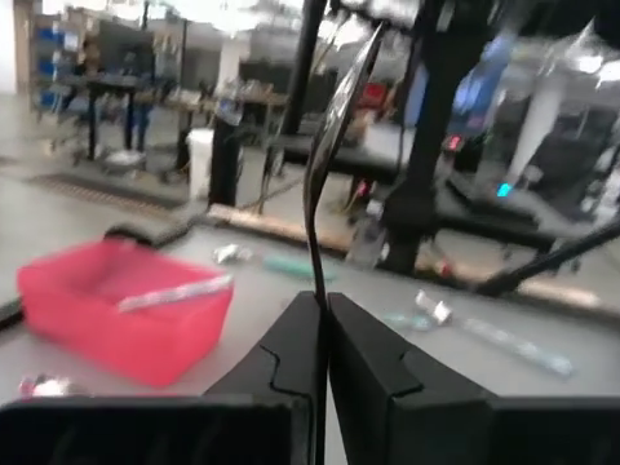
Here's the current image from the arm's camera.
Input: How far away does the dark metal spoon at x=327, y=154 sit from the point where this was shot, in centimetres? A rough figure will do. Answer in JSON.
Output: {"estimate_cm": 11}
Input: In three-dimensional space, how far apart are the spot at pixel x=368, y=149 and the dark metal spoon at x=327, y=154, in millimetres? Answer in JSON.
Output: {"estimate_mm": 1106}
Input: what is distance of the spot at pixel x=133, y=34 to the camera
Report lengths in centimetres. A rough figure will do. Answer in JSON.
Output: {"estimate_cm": 422}
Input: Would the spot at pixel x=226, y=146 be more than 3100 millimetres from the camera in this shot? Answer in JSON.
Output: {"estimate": false}
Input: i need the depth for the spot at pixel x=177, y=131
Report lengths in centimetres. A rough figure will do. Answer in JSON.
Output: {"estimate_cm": 522}
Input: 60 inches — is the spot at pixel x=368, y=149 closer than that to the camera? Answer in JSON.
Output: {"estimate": true}
